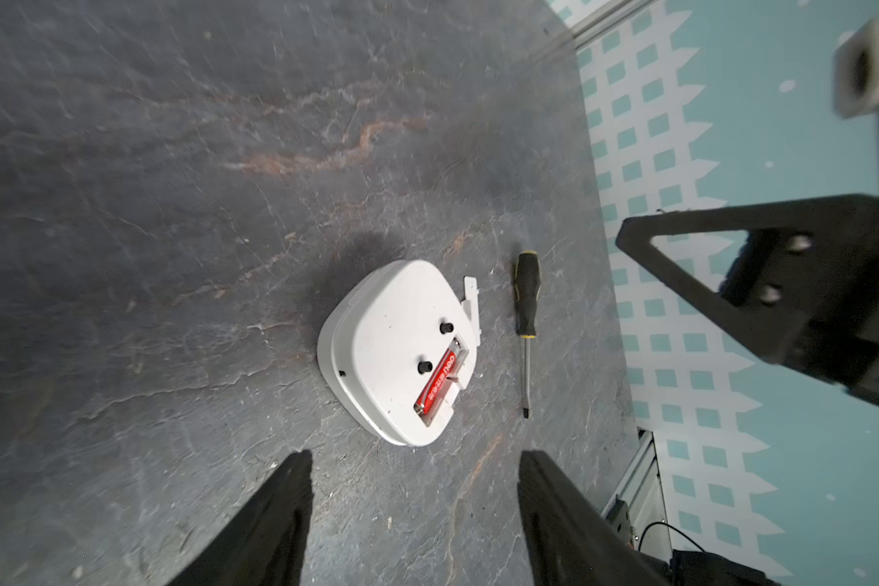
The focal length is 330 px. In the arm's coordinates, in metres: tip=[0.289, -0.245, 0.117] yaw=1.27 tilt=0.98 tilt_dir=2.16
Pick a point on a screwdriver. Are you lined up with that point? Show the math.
Screwdriver: pixel (526, 269)
Where the gripper would land if lowered vertically: (273, 430)
Gap right in the picture ≈ 0.231 m
Gap up in the picture ≈ 0.120 m
Picture right, in the arm's axes = (cos(yaw), sin(yaw)) = (cos(1.27), sin(1.27)) = (0.296, 0.955)
Picture up, in the arm's axes = (-sin(yaw), cos(yaw)) = (-0.955, 0.296)
Move = gap right × picture right + gap up × picture up = 0.231 × (0.296, 0.955) + 0.120 × (-0.955, 0.296) = (-0.046, 0.256) m
New position = tip + move = (0.289, -0.245) + (-0.046, 0.256) = (0.243, 0.011) m
Distance to move = √((-0.046)² + 0.256²) = 0.260 m
Lined up (within 0.02 m)? 0.260 ≥ 0.02, so no
